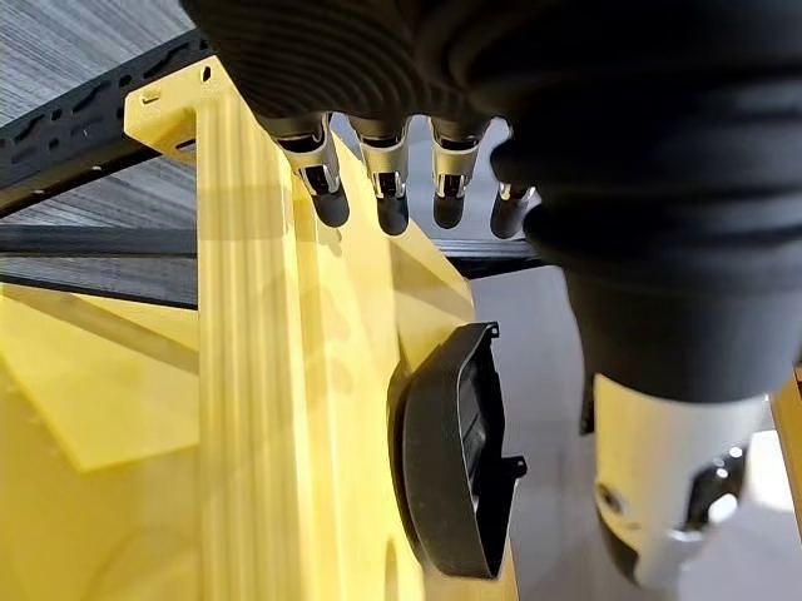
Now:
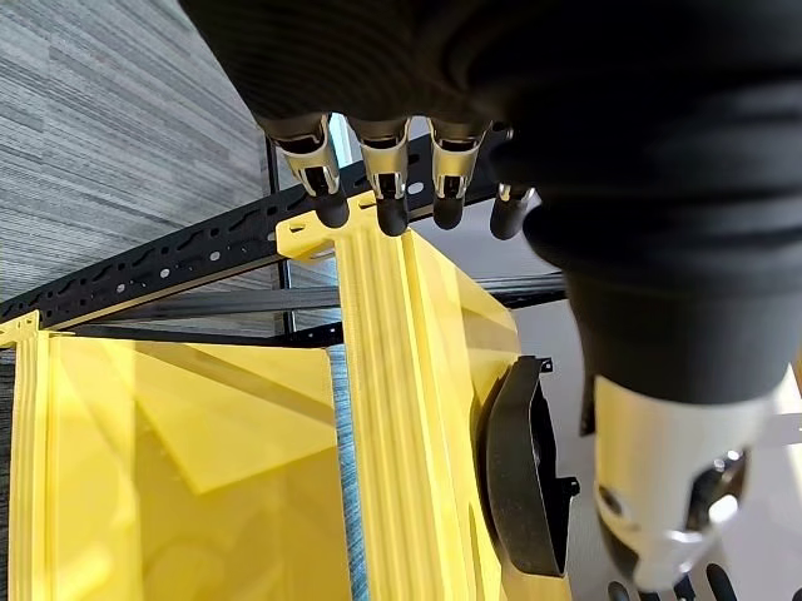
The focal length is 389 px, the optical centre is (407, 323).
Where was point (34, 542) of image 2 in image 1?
out of view
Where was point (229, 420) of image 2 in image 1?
[129, 386]
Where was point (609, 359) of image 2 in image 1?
on the gripper
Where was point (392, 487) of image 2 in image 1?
[243, 443]
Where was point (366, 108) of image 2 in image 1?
on the gripper
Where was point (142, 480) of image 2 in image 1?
[0, 450]
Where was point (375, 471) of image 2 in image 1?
[222, 421]
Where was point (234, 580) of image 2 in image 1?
[126, 572]
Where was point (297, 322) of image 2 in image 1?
hidden
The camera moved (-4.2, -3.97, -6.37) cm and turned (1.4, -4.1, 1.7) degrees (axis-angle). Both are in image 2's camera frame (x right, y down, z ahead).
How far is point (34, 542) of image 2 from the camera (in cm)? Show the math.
In image 1: out of view, so can't triangulate
Depth ≈ 34.2 cm
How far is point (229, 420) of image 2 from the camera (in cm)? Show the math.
In image 1: (129, 386)
Lens distortion: small
With the camera's turn undone = (129, 386) rotated by (-1.4, 4.1, -1.7) degrees = (170, 400)
Shift in x = 170 - 229 = -59 px
Pixels from centre = 170 - 407 = -237 px
Depth = (focal length × move right - pixels from centre × move ahead) / shift = (389 × (-4.2) - (-237) × (-6.37)) / (-59) = (-1633.8 - 1509.69) / (-59) = -3143.49 / (-59) = 53.3 cm
